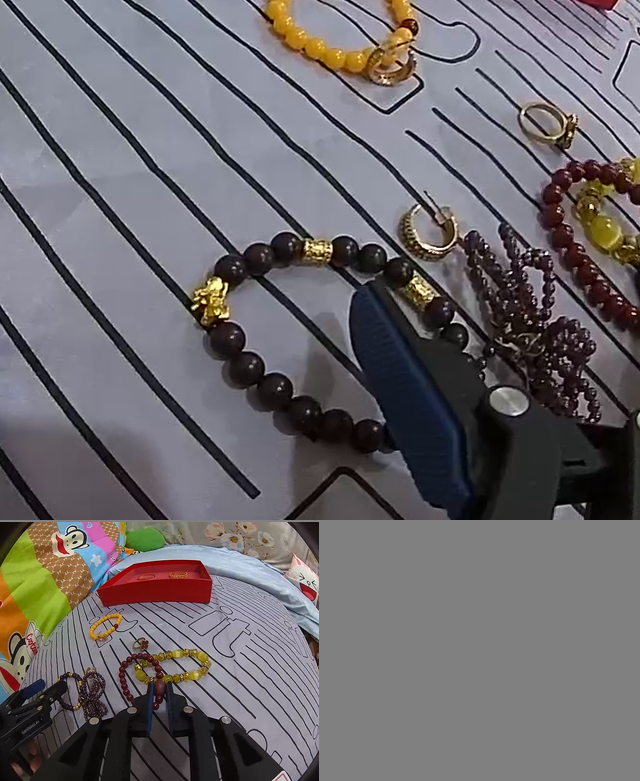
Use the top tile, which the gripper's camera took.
Measured in 3D, the distance from pixel x=606, y=97 to pixel x=256, y=63 is 17.2 cm.
From where the picture was taken, pixel x=585, y=180 is about 19.1 cm away.
Between pixel x=389, y=147 and pixel x=606, y=97, the lens is nearest to pixel x=389, y=147.
Of pixel x=478, y=278 and pixel x=379, y=11, the camera is closer to pixel x=478, y=278.
The photo places pixel x=603, y=208 at a depth of 19.3 cm.
